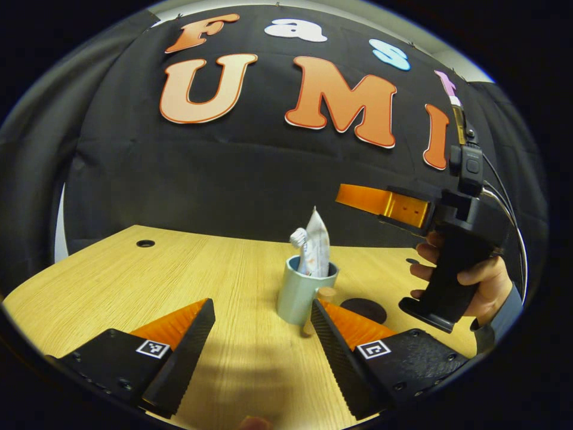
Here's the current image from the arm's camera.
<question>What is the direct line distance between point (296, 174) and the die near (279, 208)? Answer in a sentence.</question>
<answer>This image doesn't seem to have a die in it.</answer>
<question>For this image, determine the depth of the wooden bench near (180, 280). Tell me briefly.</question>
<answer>Roughly 321 mm.</answer>
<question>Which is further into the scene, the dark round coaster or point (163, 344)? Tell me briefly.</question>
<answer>Probably the dark round coaster.</answer>
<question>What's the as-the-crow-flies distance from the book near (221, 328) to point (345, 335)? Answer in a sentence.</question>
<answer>I don't see any book in this image.</answer>
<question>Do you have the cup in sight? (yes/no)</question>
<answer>Yes.</answer>
